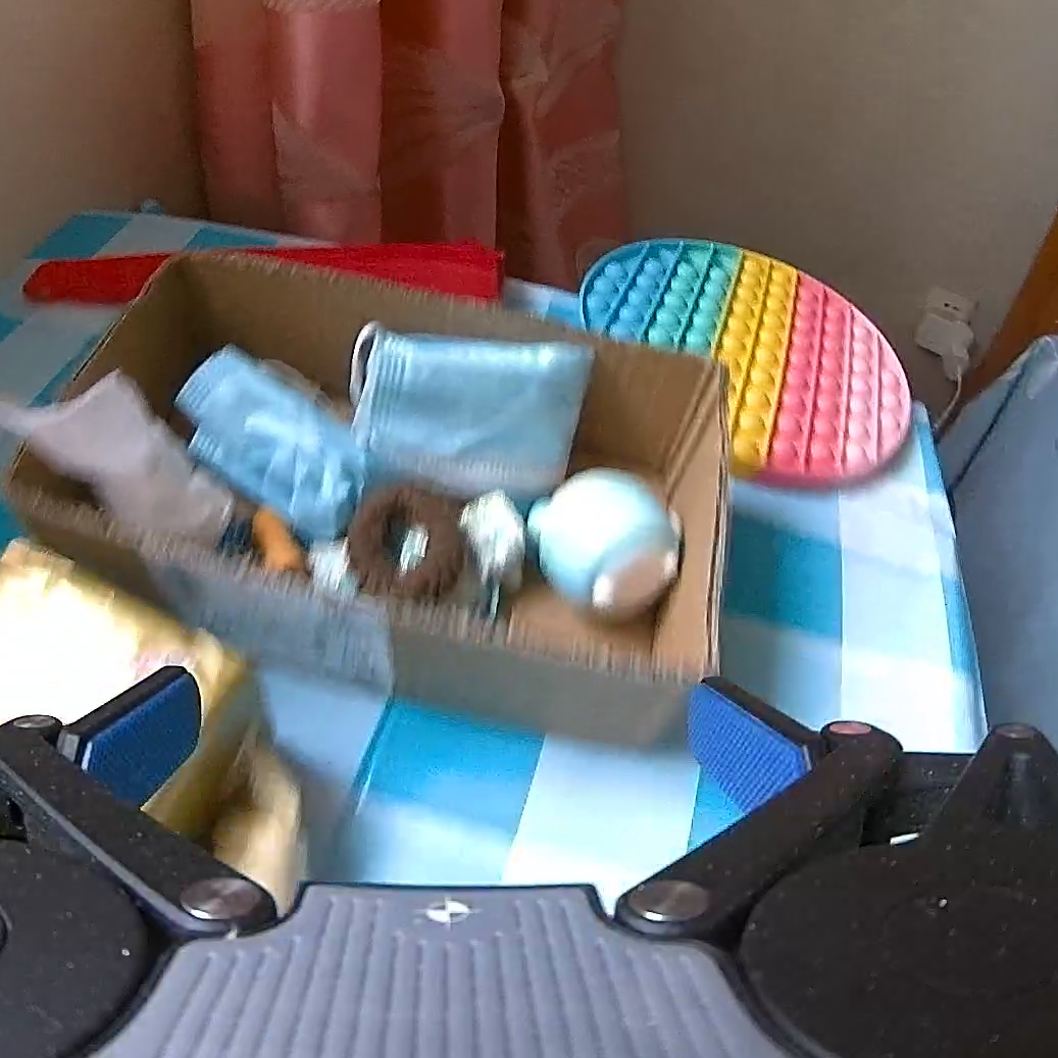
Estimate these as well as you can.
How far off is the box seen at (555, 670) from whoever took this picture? 206 mm
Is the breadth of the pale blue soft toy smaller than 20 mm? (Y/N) N
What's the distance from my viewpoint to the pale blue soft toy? 240 mm
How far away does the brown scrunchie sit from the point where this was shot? 262 mm
